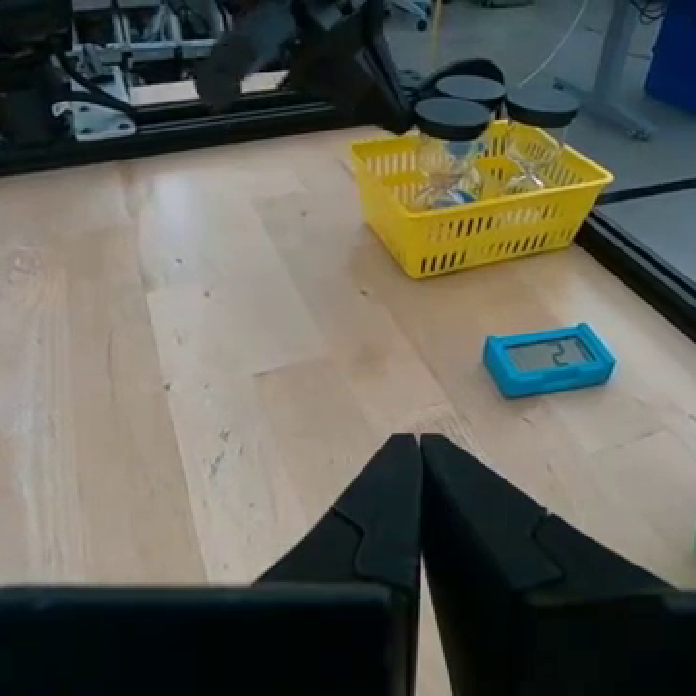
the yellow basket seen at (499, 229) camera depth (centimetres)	41.2
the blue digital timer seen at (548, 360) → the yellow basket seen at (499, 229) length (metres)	0.109
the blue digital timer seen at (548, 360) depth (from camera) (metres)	0.345
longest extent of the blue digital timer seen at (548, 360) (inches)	2.6
